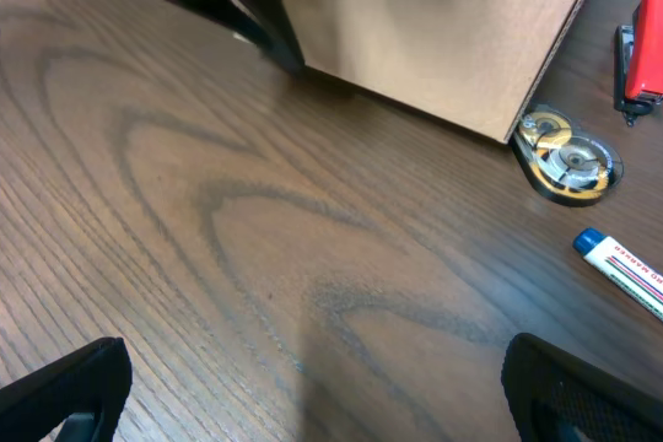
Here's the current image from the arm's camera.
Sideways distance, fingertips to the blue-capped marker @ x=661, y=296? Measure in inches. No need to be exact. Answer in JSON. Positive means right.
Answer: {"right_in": 6}
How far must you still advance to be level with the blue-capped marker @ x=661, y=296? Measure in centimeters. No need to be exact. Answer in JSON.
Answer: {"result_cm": 8}
